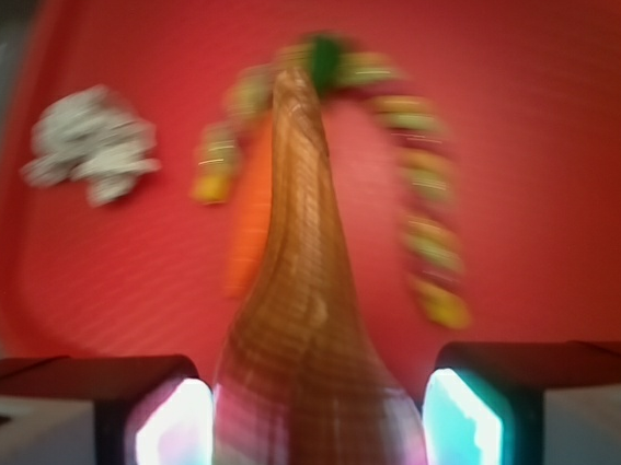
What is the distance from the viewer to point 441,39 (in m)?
0.19

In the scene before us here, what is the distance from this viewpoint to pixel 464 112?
0.18 meters

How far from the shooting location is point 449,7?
0.19 metres

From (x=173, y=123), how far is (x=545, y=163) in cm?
19.9

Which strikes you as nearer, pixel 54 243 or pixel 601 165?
pixel 601 165

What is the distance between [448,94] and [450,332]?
0.400 feet

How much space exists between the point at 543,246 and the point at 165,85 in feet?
0.72

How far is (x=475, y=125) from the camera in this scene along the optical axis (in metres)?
0.18

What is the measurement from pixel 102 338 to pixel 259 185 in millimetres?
131

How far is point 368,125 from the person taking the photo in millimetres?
189

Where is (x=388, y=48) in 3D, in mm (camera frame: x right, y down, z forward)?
(40, -96, 189)

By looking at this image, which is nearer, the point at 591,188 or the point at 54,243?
the point at 591,188

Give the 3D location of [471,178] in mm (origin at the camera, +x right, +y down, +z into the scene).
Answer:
(82, -27, 184)

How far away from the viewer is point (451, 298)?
0.585 feet

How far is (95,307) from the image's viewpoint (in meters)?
0.20

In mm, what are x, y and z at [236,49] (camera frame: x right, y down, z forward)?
(-41, -100, 198)

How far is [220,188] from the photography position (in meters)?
0.19

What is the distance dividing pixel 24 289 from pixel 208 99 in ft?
0.53

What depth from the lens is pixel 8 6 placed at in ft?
0.71
